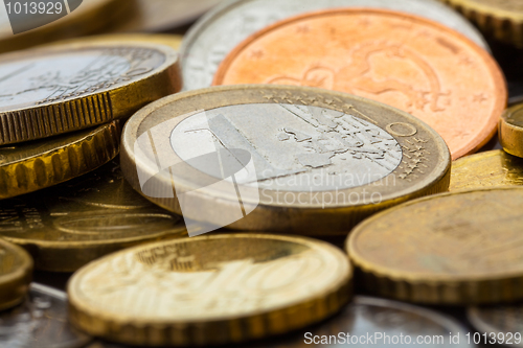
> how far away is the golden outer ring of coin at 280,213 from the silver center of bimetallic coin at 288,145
0.9 cm
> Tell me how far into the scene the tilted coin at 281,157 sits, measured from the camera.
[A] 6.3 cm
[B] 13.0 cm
[A]
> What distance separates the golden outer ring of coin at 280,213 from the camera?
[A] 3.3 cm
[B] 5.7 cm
[B]
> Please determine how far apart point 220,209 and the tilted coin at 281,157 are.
0.8 cm
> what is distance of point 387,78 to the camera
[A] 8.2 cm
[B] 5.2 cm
[A]
